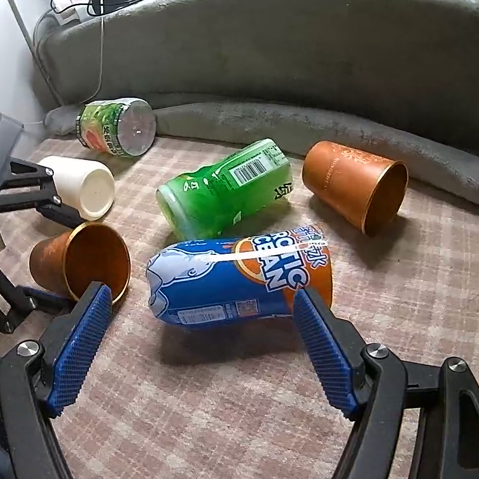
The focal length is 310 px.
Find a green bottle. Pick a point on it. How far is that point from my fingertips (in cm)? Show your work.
Where the fingertips would meet: at (202, 293), depth ≈ 12.9 cm
Green bottle: at (227, 189), depth ≈ 26.0 cm
Forward = object depth − fingertip depth = 26.0 − 12.9 = 13.1 cm
Right of the fingertips ≈ 2.3 cm
Down from the fingertips ≈ -5.3 cm
Total distance = √(forward² + right² + down²) = √(13.1² + 2.3² + (-5.3)²) = 14.3 cm
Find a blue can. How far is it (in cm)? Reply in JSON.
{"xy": [238, 275], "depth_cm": 19.1}
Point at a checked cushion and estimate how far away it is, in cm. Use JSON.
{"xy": [420, 316], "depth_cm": 18.2}
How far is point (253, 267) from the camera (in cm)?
19.1
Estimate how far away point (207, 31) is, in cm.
33.7
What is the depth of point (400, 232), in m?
0.238
